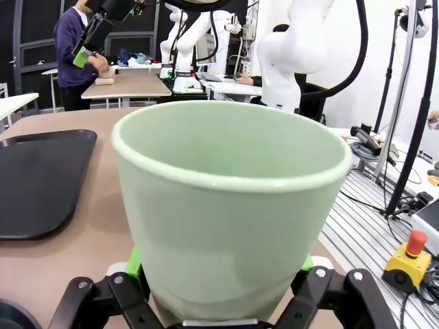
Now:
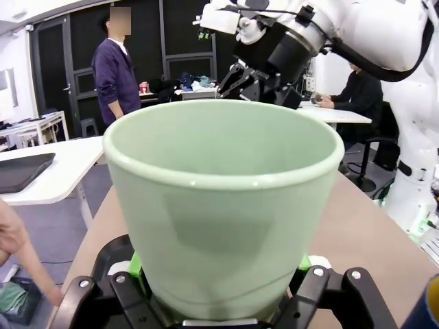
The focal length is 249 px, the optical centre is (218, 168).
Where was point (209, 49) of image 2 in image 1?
[151, 28]
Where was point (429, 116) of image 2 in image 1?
[281, 55]
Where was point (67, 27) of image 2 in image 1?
[20, 1]
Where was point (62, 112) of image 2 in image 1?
[5, 84]
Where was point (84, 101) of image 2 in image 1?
[27, 74]
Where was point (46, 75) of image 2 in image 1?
out of view
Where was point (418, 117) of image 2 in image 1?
[274, 59]
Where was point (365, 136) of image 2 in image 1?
hidden
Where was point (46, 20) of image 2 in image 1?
out of view
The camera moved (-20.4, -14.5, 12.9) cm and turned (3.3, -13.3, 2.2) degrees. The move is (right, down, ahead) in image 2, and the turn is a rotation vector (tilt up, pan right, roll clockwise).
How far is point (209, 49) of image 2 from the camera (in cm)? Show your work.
Match in image 1: (151, 28)
Lens distortion: too large to triangulate
Depth by eye: about 406.2 cm
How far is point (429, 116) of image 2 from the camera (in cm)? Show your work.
Match in image 1: (281, 55)
Lens distortion: too large to triangulate
Depth by eye: about 41.6 cm
